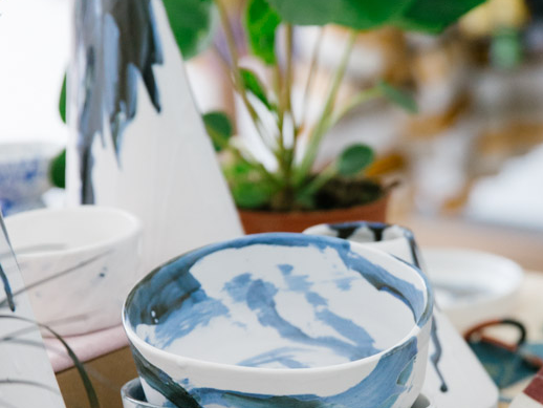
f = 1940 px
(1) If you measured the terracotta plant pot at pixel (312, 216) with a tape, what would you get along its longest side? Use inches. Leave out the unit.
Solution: 3.7
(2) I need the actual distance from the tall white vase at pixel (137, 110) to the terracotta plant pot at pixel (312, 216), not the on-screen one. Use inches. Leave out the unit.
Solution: 7.5
